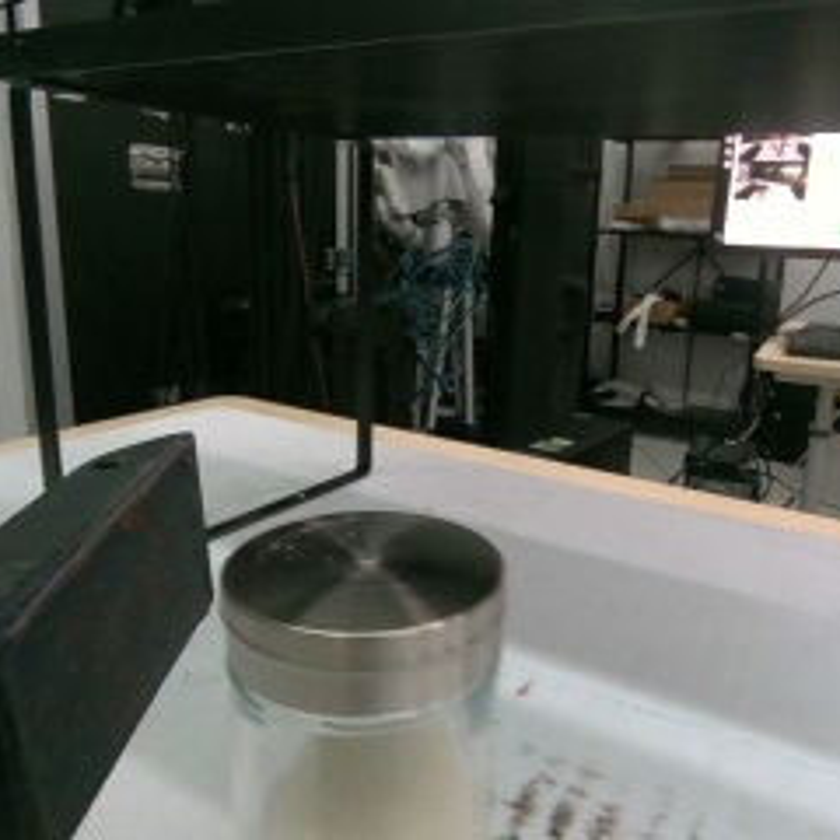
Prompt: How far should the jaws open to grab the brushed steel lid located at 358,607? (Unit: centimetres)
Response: I'd estimate 4.4 cm.

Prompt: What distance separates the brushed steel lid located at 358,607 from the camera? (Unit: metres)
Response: Roughly 0.115 m.

